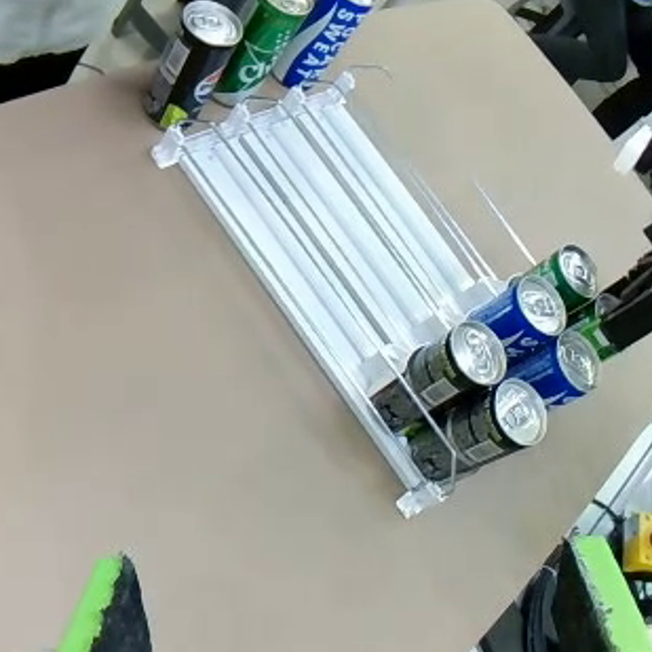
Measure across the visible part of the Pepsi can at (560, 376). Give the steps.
Actual span ≈ 4.7 cm
Endpoints: (542, 349), (576, 398)
Span in the image = √((576 - 542)² + (398 - 349)²) = 60 px
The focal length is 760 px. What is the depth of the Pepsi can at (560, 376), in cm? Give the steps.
Distance = focal length · actual span / span in the image = 760 · 4.7 / 60 = 59.5 cm
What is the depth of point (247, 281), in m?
0.635
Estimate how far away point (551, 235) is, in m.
0.868
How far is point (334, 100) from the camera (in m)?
0.761
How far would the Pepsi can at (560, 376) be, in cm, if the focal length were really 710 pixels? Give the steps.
Distance = focal length · actual span / span in the image = 710 · 4.7 / 60 = 55.6 cm
